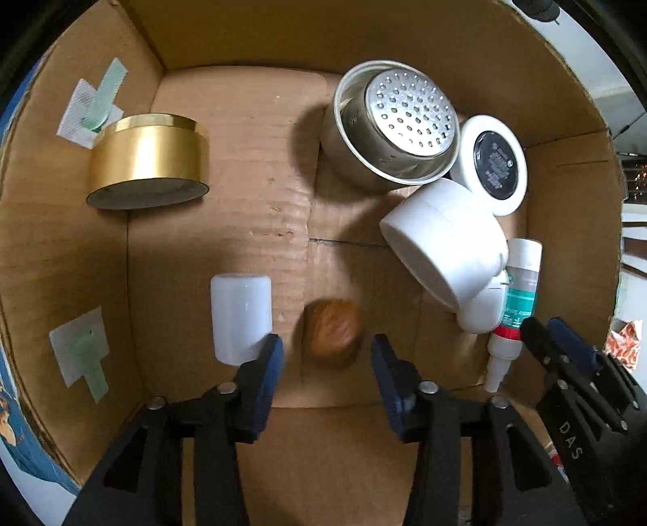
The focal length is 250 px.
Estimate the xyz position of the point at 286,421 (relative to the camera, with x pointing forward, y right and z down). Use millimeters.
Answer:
(144, -28, 102)

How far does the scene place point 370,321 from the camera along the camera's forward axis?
0.159 m

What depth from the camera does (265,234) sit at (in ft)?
0.457

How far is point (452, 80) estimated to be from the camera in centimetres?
11.3

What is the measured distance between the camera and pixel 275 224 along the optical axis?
14.0 centimetres

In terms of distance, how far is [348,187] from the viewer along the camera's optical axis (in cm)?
14.5

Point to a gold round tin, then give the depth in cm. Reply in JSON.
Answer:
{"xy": [148, 162], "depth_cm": 7.5}

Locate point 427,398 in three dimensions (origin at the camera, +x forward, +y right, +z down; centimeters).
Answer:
(7.0, 3.3, 4.3)

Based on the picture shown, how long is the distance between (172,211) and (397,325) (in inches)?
6.41

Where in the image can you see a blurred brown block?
[333, 338]

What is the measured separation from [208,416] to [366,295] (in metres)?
0.117

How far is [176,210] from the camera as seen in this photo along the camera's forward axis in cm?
12.6

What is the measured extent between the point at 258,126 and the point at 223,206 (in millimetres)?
52

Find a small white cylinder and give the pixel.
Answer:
(241, 318)

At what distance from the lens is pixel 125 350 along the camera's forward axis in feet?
0.390

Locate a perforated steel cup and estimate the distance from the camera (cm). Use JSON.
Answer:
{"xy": [392, 126], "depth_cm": 9.4}

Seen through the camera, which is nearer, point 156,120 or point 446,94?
point 156,120

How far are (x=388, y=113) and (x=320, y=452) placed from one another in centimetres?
18.2

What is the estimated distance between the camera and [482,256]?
0.098 meters

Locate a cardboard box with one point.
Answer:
[243,41]

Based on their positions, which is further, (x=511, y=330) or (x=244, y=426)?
(x=511, y=330)

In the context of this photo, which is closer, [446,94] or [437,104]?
[437,104]
